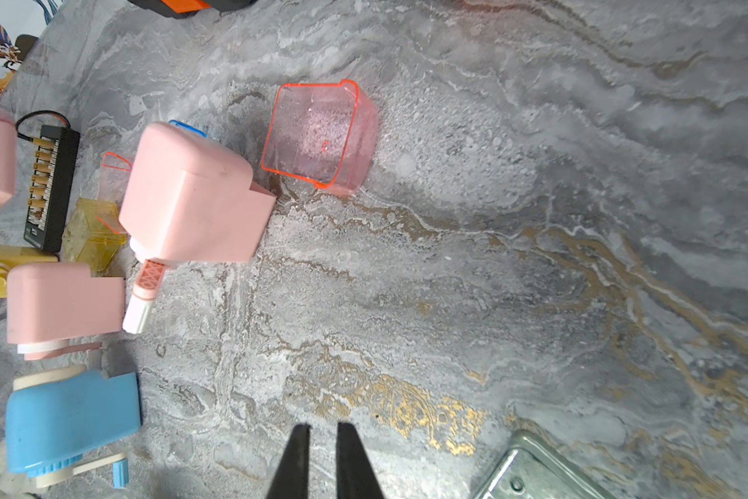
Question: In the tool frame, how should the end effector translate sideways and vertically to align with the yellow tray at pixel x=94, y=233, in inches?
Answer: Left: 8.8 inches; down: 1.6 inches

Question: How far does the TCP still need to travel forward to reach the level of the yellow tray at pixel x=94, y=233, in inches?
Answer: 9.1 inches

